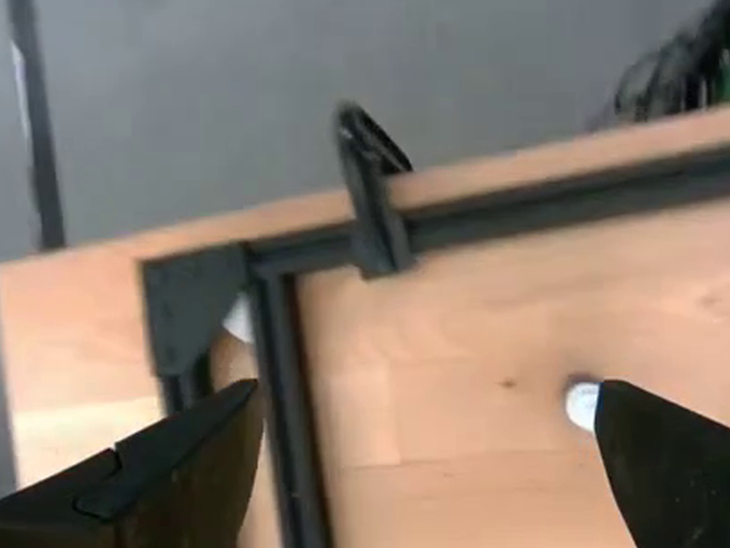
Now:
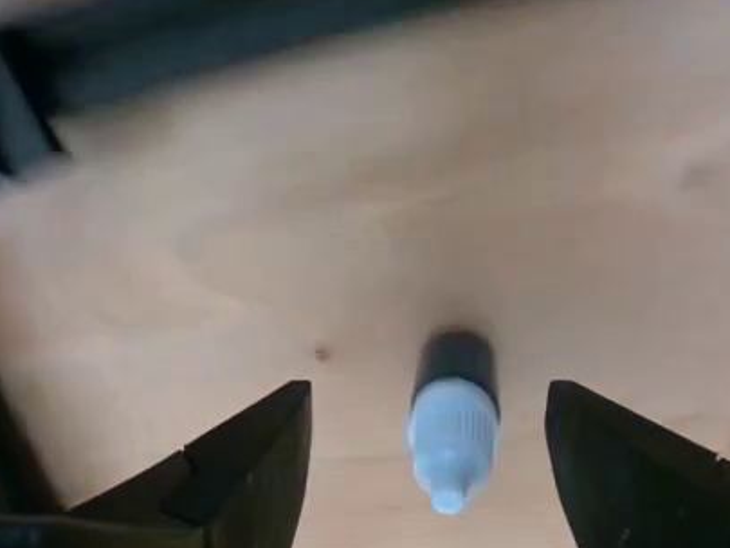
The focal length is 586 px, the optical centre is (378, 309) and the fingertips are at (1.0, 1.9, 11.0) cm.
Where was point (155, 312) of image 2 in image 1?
[418, 354]
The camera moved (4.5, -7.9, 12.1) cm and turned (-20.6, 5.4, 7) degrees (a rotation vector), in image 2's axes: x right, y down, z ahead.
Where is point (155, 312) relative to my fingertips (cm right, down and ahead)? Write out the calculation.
Same point in image 1: (418, 354)
Lens distortion: small
Without the rotation = (418, 354) rotated by (20.6, -5.4, -7) degrees = (355, 137)
Shift in x = 355 - 155 = 200 px
Pixels from centre = 355 - 378 = -23 px
Depth = (focal length * move right - pixels from centre * move ahead) / shift = (586 * 4.5 - (-23) * 12.1) / 200 = (2637 - (-278.3)) / 200 = 2915.3 / 200 = 14.6 cm
Right of the camera = (x - centre x) * depth / focal length = (155 - 378) * 14.6 / 586 = -5.6 cm
Down from the camera = (y - centre y) * depth / focal length = (312 - 309) * 14.6 / 586 = 0.1 cm
From the fingertips = (right, down, depth) - fingertips = (-5.6, 0.1, 14.6) - (1.0, 1.9, 11.0) = (-6.6, -1.8, 3.6) cm
Between the fingers? no
